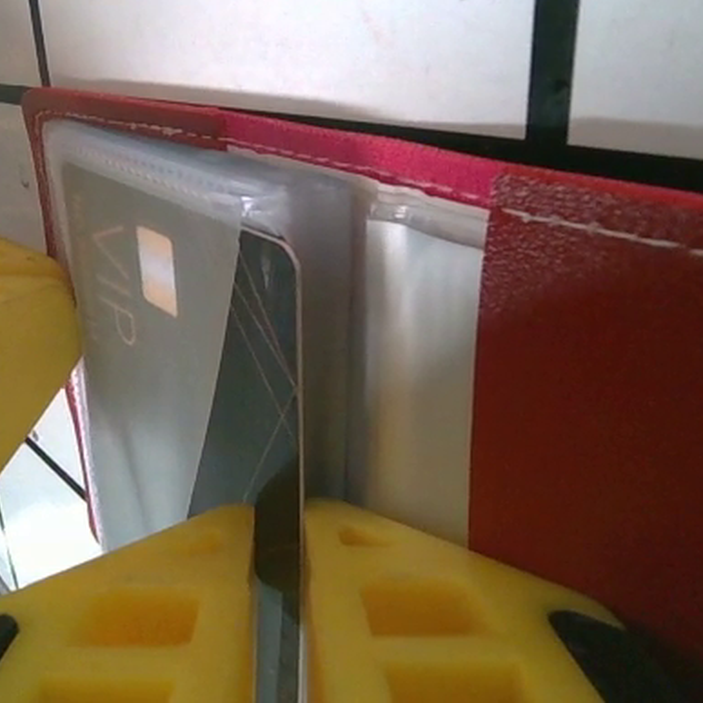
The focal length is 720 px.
Prompt: The red cover at 660,386, left or right of the fingertips, and how much?
Response: right 2.8cm

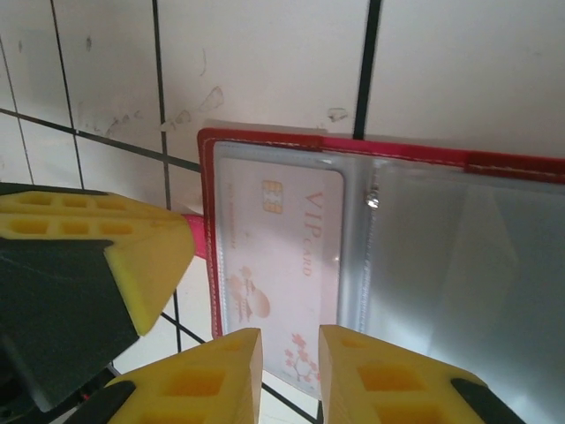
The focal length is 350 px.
Prompt: The pale whitish-pink card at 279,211, left or right of the fingertips, and how much?
Response: left 0.3cm

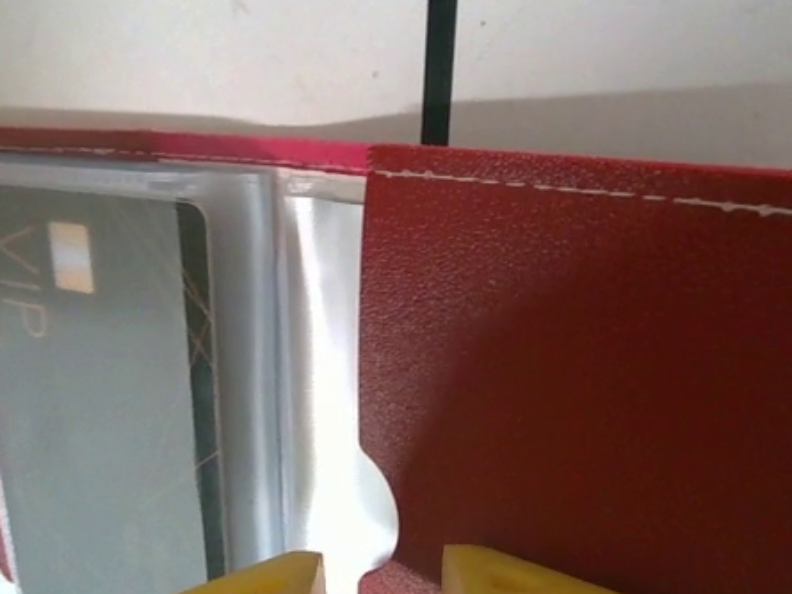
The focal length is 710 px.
Prompt: The black credit card, left or right of the fingertips, and how much?
Response: left 4.6cm

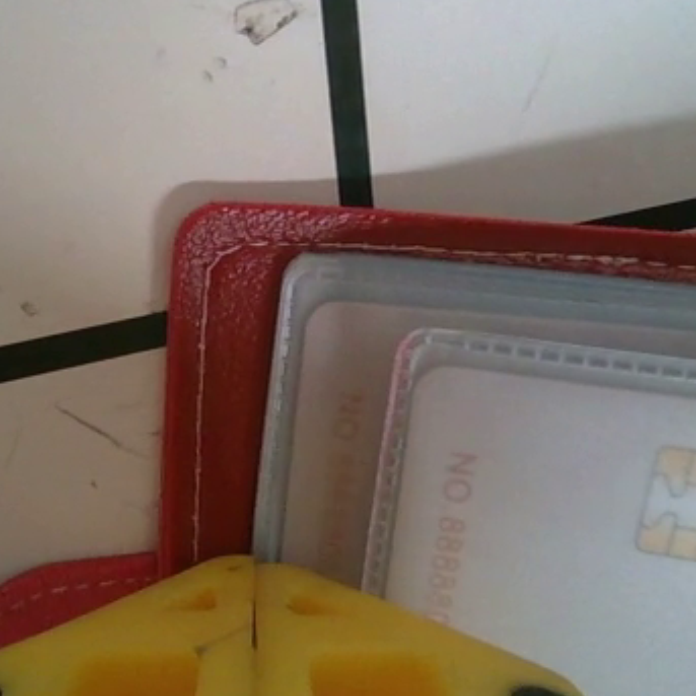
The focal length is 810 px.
Prompt: The pale whitish credit card at 686,550, left or right of the fingertips, and how much?
Response: right 4.2cm

